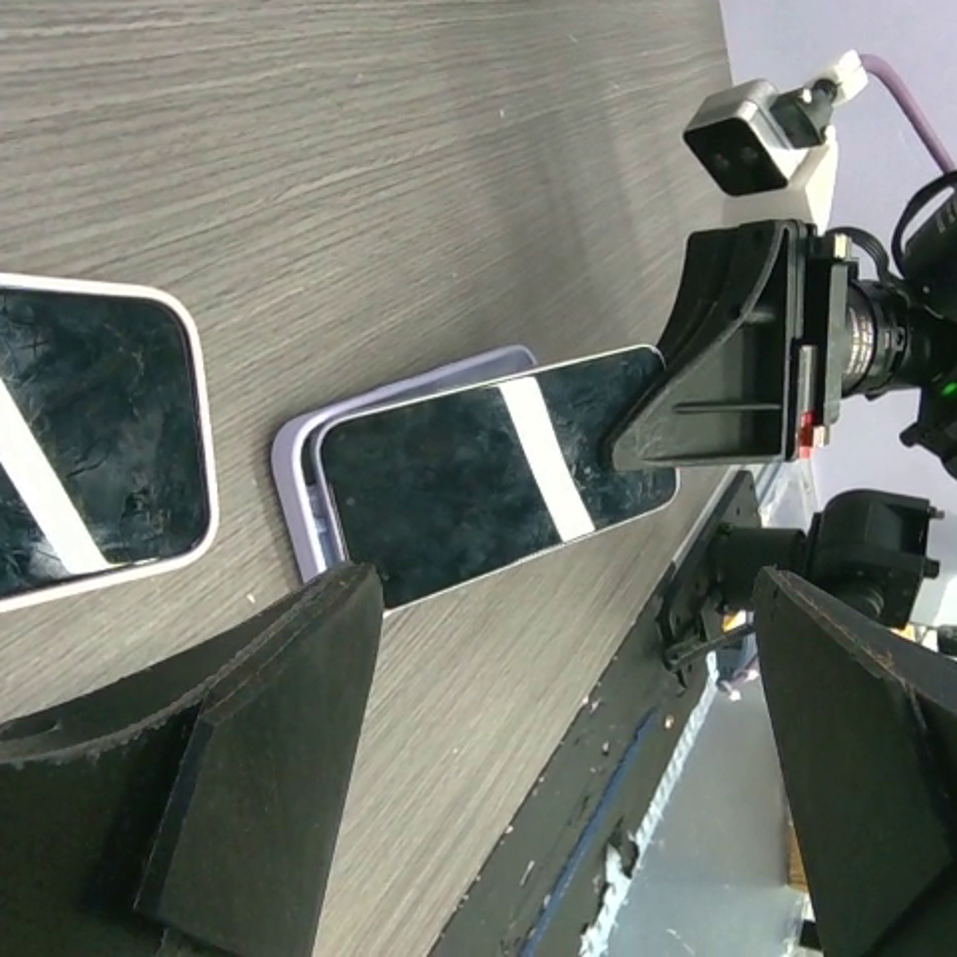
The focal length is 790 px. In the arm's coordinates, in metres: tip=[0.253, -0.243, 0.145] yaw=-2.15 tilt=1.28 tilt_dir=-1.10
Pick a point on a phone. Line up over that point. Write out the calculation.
Phone: at (453, 487)
Spot straight below the gripper: (181, 573)
Gap right in the image ≈ 0.088 m
Gap up in the image ≈ 0.029 m
Image right, in the arm's axes = (cos(yaw), sin(yaw)) = (cos(-2.15), sin(-2.15)) = (-0.547, -0.837)
Image up, in the arm's axes = (-sin(yaw), cos(yaw)) = (0.837, -0.547)
Move = gap right × image right + gap up × image up = 0.088 × (-0.547, -0.837) + 0.029 × (0.837, -0.547) = (-0.024, -0.090) m
Goal = tip + move = (0.253, -0.243) + (-0.024, -0.090) = (0.229, -0.333) m
Length of the move = √((-0.024)² + (-0.090)²) = 0.093 m
Lined up before the move (within 0.02 m)? 0.093 ≥ 0.02, so no
